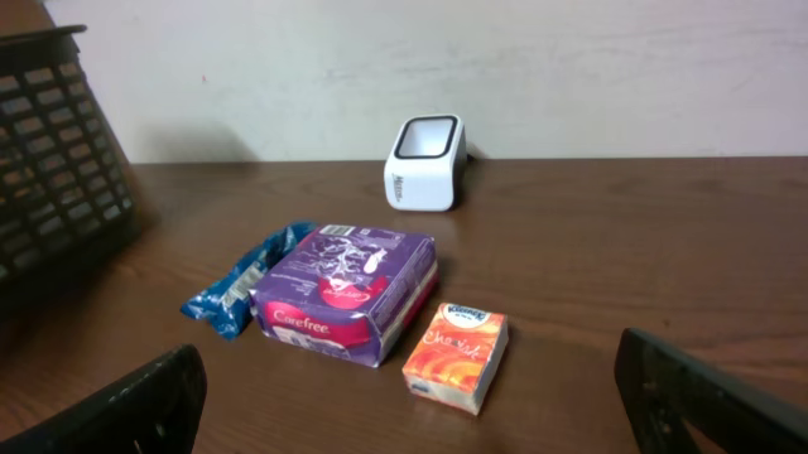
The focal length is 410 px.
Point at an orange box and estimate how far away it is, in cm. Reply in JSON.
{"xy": [450, 367], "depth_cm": 27.0}
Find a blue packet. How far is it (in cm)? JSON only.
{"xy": [220, 304], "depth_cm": 36.7}
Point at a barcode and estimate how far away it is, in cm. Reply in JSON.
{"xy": [344, 231], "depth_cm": 38.9}
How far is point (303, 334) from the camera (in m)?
0.325
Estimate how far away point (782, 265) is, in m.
0.332
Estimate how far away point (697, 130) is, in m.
0.500
